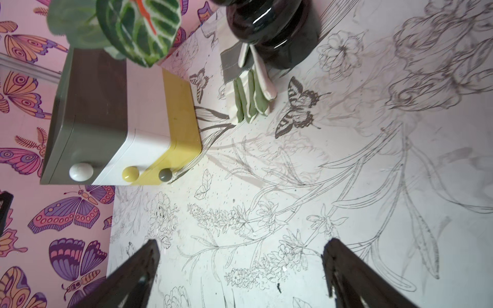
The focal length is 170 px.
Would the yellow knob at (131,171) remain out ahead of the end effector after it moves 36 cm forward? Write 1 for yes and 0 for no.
0
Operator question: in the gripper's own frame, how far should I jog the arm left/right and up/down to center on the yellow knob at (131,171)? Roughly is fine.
Shift 22 cm left and 9 cm down.
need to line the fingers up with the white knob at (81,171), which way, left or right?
Left, no doubt.
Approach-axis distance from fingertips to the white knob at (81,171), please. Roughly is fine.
17 cm along the approach axis.
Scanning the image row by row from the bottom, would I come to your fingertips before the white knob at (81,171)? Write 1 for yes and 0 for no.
1.
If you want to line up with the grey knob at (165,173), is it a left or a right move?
The answer is left.
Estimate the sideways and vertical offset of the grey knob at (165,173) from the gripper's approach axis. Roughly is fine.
Move 17 cm left and 13 cm down.
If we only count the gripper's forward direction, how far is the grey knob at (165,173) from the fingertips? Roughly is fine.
Roughly 26 cm.
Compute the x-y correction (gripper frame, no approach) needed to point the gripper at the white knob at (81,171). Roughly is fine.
Move 26 cm left and 6 cm down.
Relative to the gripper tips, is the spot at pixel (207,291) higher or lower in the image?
The spot at pixel (207,291) is lower in the image.
